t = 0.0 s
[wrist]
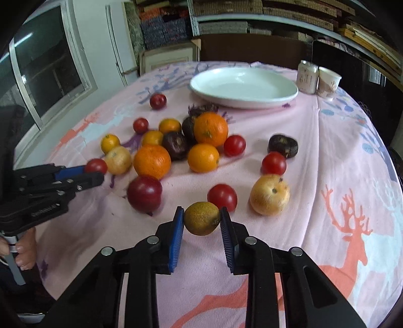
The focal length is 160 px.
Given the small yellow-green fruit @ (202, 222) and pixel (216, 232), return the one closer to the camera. the small yellow-green fruit @ (202, 222)
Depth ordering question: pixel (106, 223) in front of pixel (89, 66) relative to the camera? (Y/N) Y
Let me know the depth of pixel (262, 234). 13.3 cm
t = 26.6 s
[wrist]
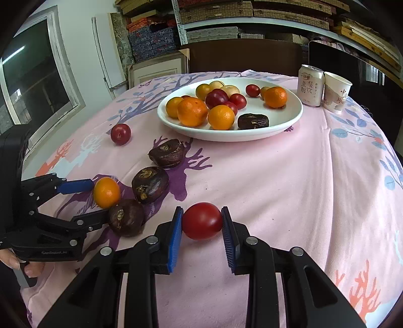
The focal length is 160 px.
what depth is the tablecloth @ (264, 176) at 16.0 cm
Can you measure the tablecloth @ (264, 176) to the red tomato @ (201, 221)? 9.2 cm
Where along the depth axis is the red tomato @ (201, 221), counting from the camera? 10.6 cm
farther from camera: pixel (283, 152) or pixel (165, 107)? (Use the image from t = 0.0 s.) pixel (165, 107)
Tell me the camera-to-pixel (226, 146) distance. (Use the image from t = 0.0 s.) 19.3 cm
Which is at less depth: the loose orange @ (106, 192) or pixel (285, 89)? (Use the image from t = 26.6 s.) the loose orange @ (106, 192)
